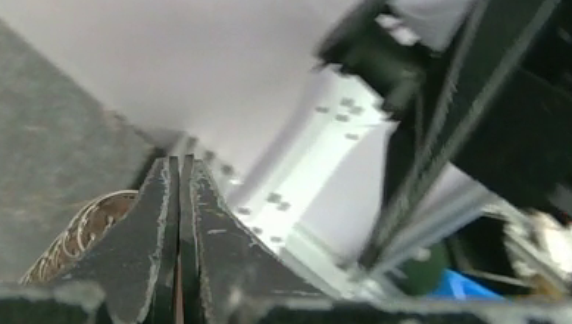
**is the surface at x=18, y=279 behind the surface at x=499, y=233 depth-wise
(A) No (B) Yes**
(A)

**What's farther from the viewpoint: the surface at x=9, y=233 or the surface at x=90, y=40?
(A) the surface at x=90, y=40 (B) the surface at x=9, y=233**
(A)

**What's the camera depth reading for the surface at x=434, y=124?
(A) 8.4 in (B) 5.7 in**
(A)

**In this picture, how far from the camera is the surface at x=535, y=25?
(A) 4.8 in (B) 13.9 in (C) 8.2 in**
(C)

**Tell me the distance between the surface at x=90, y=40 and the surface at x=58, y=69.
(A) 4.5 in (B) 2.4 in**
(B)

**What depth does the camera see the surface at x=58, y=69 at?
(A) 17.8 in (B) 28.3 in**
(B)

